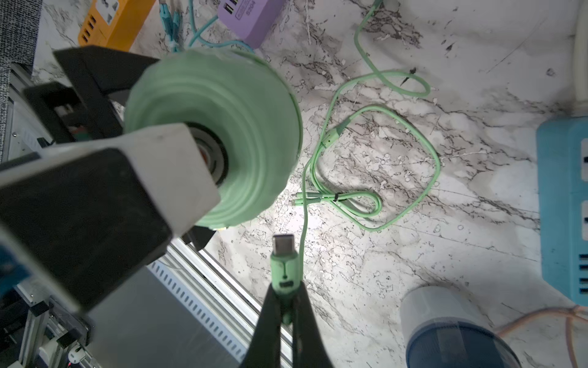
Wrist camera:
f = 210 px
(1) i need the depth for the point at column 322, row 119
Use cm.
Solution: around 25.5 cm
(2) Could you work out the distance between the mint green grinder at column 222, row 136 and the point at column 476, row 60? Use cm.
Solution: around 25.9 cm
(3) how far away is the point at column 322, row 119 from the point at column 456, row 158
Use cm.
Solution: around 15.1 cm
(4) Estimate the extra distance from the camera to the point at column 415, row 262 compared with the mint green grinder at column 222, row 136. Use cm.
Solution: around 16.8 cm
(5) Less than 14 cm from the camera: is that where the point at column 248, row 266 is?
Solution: no
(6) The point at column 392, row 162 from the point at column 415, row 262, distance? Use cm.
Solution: around 12.1 cm
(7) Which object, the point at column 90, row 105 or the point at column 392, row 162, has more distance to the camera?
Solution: the point at column 392, row 162
